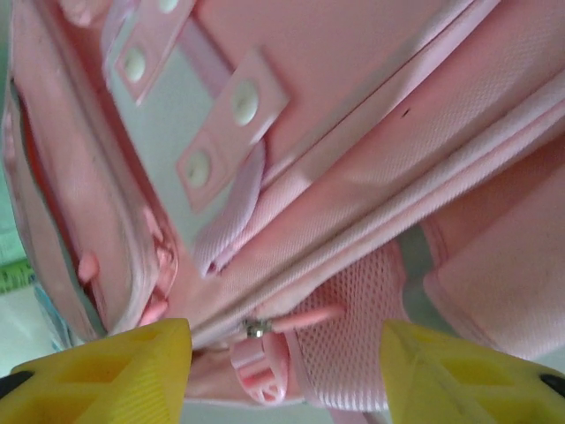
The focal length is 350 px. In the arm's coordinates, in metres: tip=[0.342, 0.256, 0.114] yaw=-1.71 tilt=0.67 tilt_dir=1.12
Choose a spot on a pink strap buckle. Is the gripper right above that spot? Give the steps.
Pink strap buckle: pixel (259, 359)
Going straight down, the gripper lands at: (363, 273)
Error right in the image ≈ -0.046 m
Error up in the image ≈ -0.057 m
Image right, in the arm's axes = (cos(yaw), sin(yaw)) = (cos(-1.71), sin(-1.71)) = (-0.139, -0.990)
Image up, in the arm's axes = (-sin(yaw), cos(yaw)) = (0.990, -0.139)
Move = error right · image right + error up · image up = -0.046 · (-0.139, -0.990) + (-0.057) · (0.990, -0.139) = (-0.050, 0.053) m
Target = tip + move = (0.342, 0.256) + (-0.050, 0.053) = (0.292, 0.309) m
Distance to move = √((-0.050)² + 0.053²) = 0.073 m
Lined up (within 0.02 m)? 0.073 ≥ 0.02, so no
